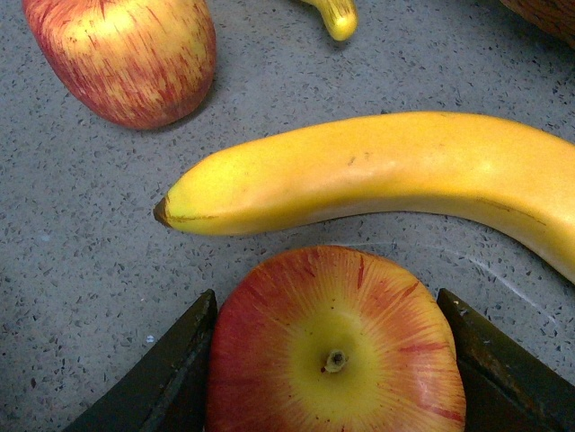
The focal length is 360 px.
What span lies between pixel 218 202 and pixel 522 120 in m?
0.15

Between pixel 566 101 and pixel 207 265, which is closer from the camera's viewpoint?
pixel 207 265

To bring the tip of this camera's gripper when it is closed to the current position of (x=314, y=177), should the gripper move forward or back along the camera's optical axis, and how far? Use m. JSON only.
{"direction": "forward", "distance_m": 0.026}

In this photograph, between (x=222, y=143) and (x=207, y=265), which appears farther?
(x=222, y=143)

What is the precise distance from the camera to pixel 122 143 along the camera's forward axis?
176mm

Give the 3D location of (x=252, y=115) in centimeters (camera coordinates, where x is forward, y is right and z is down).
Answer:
(17.9, -1.8, -5.3)

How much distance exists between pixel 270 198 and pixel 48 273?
0.10 metres

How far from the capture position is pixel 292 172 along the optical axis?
12.8 cm

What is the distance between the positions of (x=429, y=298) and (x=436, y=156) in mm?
65

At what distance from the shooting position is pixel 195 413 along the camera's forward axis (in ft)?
0.25

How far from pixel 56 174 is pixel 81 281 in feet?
0.19

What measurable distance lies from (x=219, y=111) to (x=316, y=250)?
123mm

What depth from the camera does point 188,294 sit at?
148mm

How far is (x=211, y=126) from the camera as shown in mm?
178

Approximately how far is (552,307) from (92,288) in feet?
0.62

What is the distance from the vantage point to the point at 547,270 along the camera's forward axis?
5.76 inches

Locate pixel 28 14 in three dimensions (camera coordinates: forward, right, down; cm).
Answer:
(12.8, -9.3, -7.4)

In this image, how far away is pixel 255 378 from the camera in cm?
7.4

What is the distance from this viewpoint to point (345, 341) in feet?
0.25

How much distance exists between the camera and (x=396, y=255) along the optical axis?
151 millimetres

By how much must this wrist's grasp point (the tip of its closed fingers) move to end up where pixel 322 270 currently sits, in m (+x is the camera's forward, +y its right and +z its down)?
(-0.021, -0.001, -0.010)

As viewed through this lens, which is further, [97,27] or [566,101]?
[566,101]

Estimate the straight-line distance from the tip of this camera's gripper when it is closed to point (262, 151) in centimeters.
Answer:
5.8

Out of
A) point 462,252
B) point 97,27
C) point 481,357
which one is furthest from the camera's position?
point 462,252

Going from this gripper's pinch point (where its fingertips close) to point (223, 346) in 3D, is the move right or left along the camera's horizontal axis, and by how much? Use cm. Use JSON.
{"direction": "left", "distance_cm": 2.3}

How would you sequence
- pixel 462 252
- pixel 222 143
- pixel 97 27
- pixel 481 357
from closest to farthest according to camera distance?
1. pixel 481 357
2. pixel 97 27
3. pixel 462 252
4. pixel 222 143

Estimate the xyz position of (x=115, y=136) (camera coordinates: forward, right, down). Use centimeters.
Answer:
(17.8, -8.6, -4.2)
